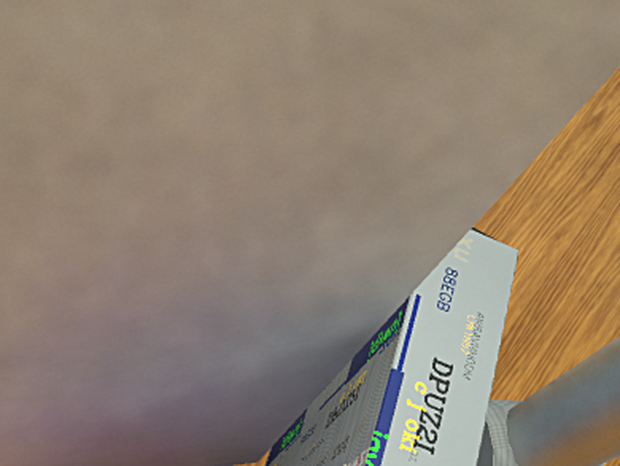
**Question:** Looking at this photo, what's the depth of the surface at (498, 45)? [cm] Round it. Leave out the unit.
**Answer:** 30

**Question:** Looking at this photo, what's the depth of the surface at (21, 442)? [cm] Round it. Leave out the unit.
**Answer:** 52

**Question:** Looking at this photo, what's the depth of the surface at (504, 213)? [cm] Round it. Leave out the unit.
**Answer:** 89

